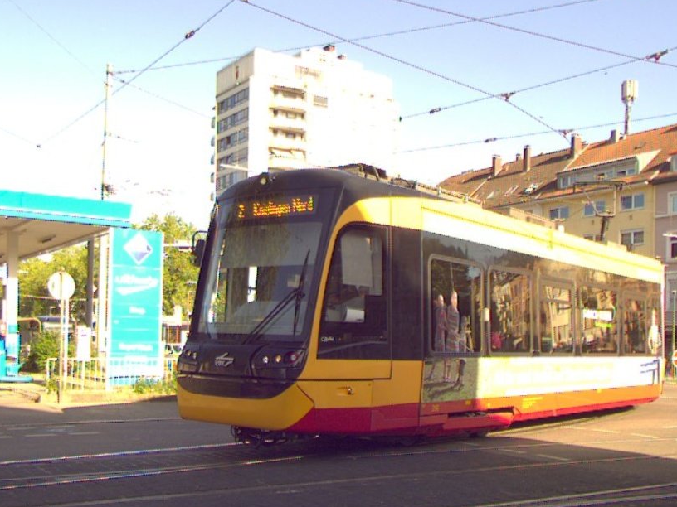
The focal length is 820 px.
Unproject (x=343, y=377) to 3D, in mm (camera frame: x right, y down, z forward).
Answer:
(44, 1377, 9420)

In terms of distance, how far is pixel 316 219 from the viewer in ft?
32.8

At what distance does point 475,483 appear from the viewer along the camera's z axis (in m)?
7.73

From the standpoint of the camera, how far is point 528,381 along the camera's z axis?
13.2 metres

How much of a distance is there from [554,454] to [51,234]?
21817mm

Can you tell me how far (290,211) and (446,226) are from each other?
7.07 ft

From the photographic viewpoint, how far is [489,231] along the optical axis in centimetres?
1230

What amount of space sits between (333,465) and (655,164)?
212 feet

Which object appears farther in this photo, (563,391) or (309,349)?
(563,391)

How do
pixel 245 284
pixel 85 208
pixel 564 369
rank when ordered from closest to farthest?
pixel 245 284, pixel 564 369, pixel 85 208

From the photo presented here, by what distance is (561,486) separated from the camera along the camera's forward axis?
26.0 ft

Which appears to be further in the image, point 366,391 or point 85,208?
point 85,208

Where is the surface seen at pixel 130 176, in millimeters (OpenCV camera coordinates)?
(-7819, -2752, 30351)

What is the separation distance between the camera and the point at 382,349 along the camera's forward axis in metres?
9.97

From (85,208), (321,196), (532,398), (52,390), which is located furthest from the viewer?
(85,208)

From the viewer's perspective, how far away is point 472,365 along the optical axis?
1150 centimetres

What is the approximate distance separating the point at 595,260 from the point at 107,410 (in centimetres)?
970

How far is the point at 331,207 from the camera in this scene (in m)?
10.1

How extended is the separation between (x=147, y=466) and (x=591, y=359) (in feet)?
33.1

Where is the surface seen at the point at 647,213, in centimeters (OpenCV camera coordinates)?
(2382, -279, 6739)

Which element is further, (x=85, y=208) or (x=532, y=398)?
(x=85, y=208)

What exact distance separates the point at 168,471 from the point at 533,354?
722cm

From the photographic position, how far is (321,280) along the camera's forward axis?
10.8m
